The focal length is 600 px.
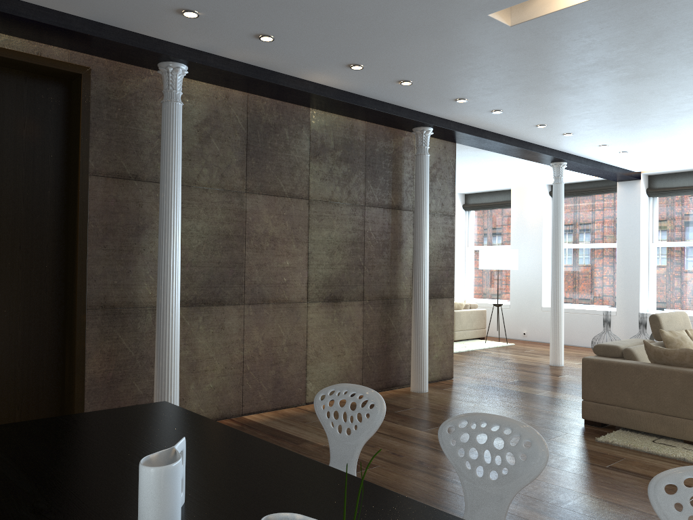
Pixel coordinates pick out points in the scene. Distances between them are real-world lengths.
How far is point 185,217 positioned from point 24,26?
1759 millimetres

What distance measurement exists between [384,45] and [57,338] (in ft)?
10.8

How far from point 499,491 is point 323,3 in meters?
3.04

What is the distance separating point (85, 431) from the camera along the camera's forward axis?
7.12 ft

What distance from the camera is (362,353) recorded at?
635 centimetres

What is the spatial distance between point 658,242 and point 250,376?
785 centimetres

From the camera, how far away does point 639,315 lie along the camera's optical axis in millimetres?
9440

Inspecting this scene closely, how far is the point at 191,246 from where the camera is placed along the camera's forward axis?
16.5 ft

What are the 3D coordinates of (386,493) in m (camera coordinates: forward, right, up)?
(1.61, 0.11, -0.63)

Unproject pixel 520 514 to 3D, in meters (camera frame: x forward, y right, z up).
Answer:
(3.30, 0.95, -1.40)

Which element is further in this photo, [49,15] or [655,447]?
[655,447]

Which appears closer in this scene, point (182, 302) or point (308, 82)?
point (182, 302)

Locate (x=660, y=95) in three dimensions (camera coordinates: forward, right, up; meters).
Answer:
(5.62, 2.94, 1.54)

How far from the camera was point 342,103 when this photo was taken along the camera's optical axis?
5.66 meters

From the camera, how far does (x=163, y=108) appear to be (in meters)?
4.63

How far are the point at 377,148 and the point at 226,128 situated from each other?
1859 mm

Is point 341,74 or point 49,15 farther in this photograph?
point 341,74

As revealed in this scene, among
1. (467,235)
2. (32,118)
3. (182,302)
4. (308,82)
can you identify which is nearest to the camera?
(32,118)

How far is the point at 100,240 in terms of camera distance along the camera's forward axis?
14.9 feet

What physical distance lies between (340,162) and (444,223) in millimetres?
1775

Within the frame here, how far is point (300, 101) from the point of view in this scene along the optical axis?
561cm

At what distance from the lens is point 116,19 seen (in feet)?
13.4

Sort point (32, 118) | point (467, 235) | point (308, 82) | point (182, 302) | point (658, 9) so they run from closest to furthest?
1. point (658, 9)
2. point (32, 118)
3. point (182, 302)
4. point (308, 82)
5. point (467, 235)
